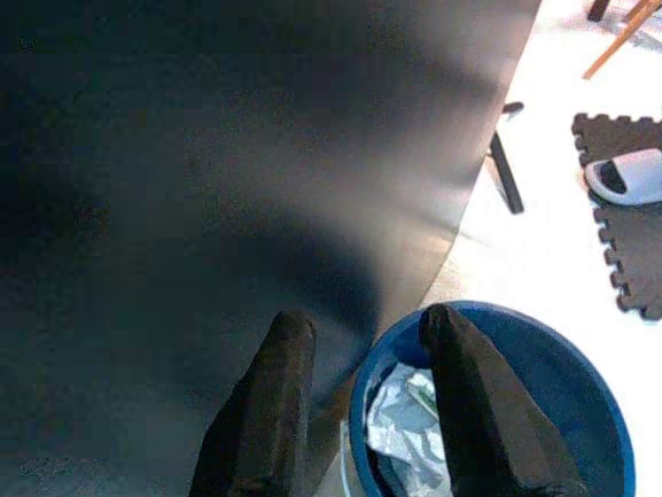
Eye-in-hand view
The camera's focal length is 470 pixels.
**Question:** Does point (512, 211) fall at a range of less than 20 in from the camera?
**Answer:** No

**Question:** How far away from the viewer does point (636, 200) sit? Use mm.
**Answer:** 909 mm

